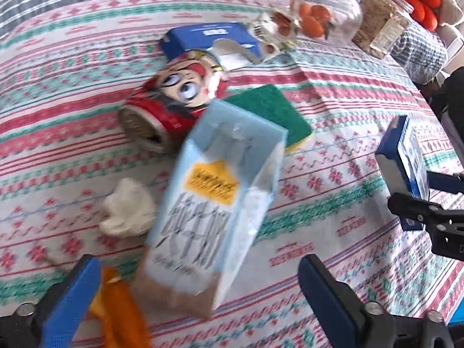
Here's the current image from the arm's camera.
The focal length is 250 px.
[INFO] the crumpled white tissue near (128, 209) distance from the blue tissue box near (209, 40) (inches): 7.7
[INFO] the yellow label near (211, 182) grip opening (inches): 1.1
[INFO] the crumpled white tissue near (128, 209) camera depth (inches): 5.9
